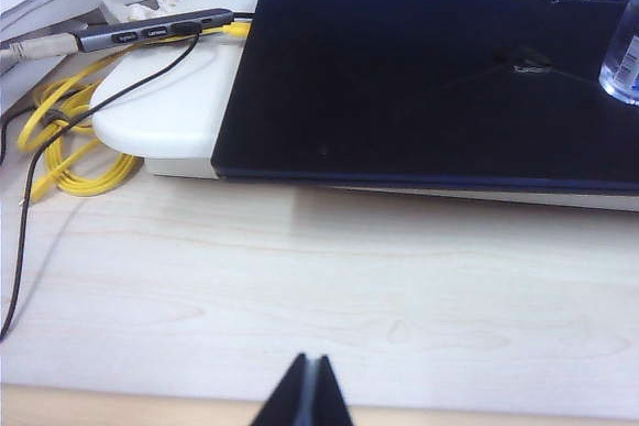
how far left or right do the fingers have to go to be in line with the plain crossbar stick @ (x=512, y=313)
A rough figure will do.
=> I can't tell, because I don't see any plain crossbar stick.
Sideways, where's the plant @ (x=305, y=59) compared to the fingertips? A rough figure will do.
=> I don't see a plant.
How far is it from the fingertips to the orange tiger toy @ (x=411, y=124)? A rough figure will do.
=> I'd need a view that shows the orange tiger toy, and this one doesn't.
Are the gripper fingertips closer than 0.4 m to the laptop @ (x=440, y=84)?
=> yes
